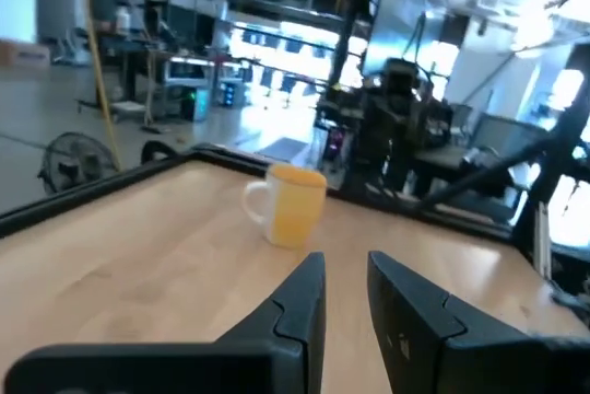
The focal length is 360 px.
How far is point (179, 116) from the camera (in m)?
4.885
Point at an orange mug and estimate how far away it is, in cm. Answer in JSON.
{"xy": [294, 186], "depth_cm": 46.7}
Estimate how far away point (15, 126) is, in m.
3.376
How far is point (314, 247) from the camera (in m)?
0.531
